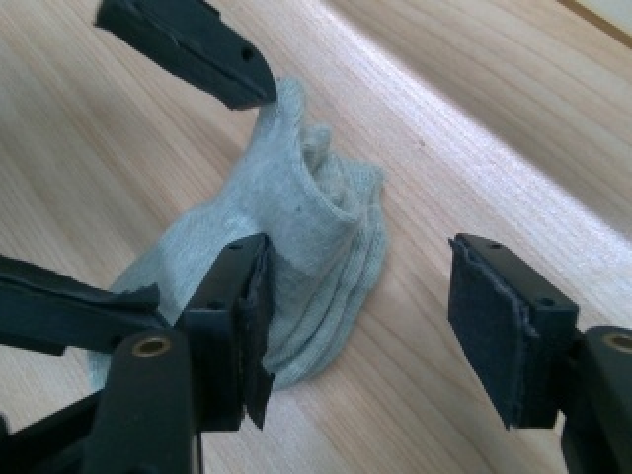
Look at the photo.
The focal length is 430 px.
In the depth comparison of the folded sock at (x=301, y=208) and the point at (x=439, y=303), the closer one is the folded sock at (x=301, y=208).
As the crow flies, the point at (x=421, y=392) to the folded sock at (x=301, y=208) is 0.066m.
The camera's distance to the point at (x=421, y=392) comes out to 0.113m.
The camera sees the point at (x=26, y=378) at a depth of 0.140m.
